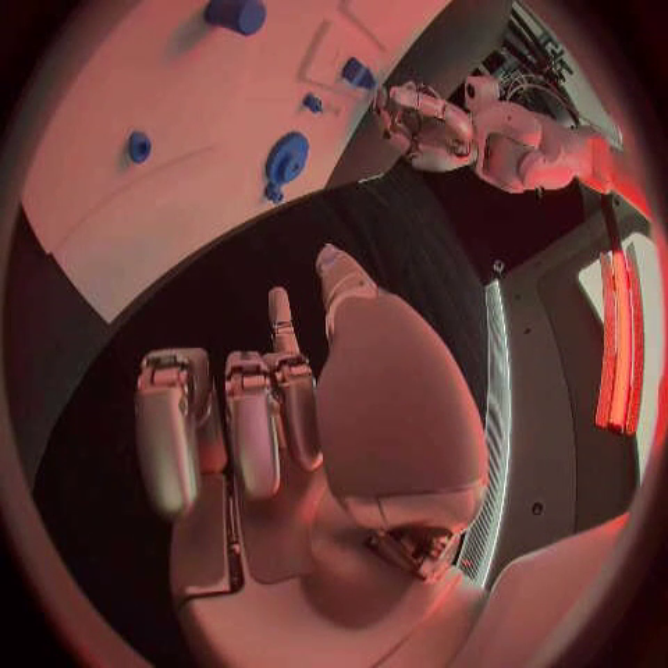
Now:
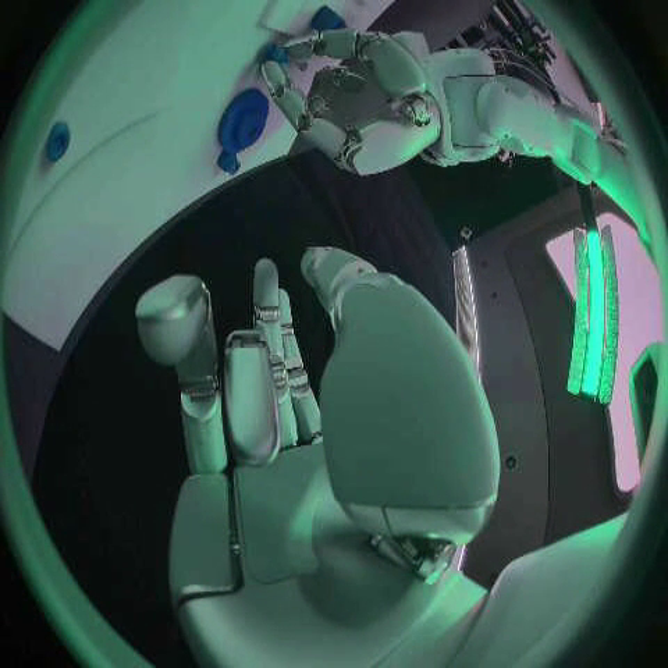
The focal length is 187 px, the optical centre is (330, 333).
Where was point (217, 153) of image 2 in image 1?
[264, 185]
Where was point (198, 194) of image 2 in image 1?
[245, 218]
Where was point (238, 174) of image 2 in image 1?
[282, 203]
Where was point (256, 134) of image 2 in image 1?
[298, 170]
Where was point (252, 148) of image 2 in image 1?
[294, 182]
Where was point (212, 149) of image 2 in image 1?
[260, 181]
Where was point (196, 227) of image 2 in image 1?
[243, 247]
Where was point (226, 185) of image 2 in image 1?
[270, 212]
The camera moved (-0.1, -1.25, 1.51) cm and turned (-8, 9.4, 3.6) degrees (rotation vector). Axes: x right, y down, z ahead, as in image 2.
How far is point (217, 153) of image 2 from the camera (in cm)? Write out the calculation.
In image 1: (264, 185)
Lens distortion: too large to triangulate
Estimated depth: about 13.7 cm
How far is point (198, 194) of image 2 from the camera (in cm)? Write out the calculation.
In image 1: (245, 218)
Lens distortion: too large to triangulate
Estimated depth: about 15.3 cm
